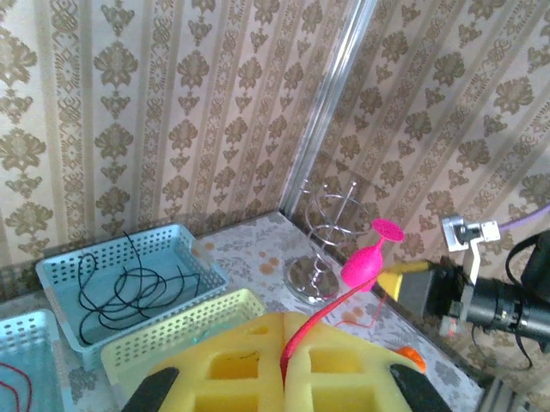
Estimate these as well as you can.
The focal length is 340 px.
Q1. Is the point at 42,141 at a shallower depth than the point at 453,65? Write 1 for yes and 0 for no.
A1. 1

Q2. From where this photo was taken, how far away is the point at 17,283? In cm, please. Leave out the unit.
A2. 62.6

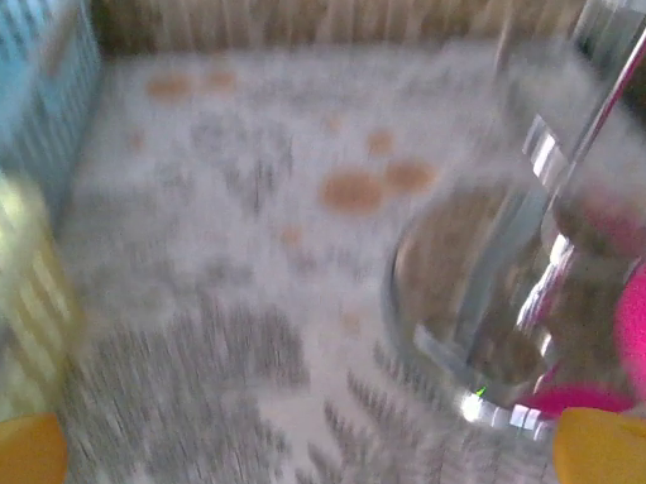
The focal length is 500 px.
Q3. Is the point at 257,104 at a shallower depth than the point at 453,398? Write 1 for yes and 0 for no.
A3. 0

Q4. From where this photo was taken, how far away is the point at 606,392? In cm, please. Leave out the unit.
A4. 21.3

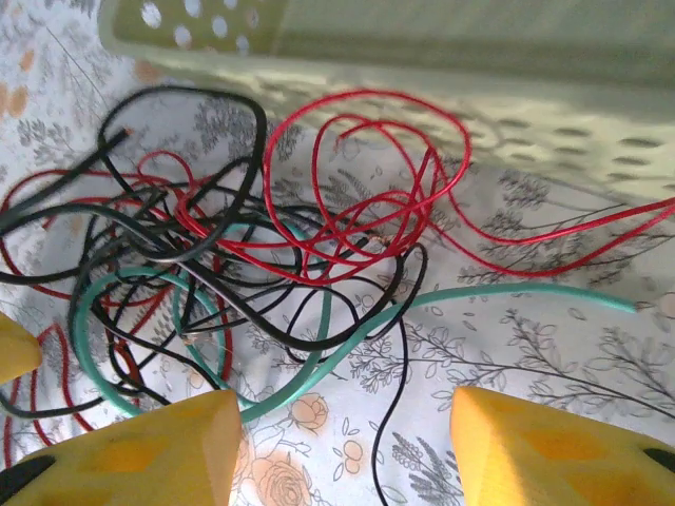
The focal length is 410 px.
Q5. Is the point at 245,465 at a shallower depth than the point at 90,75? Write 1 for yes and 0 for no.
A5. 1

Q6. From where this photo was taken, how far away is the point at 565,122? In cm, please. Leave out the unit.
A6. 9.7

